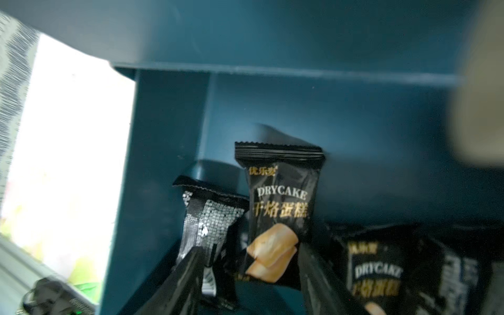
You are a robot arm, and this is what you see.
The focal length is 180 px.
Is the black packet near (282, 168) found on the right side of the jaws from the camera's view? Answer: yes
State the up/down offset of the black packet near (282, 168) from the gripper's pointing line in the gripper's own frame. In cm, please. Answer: up by 3.0 centimeters
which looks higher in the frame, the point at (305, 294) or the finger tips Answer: the finger tips
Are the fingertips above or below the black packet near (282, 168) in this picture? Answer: below
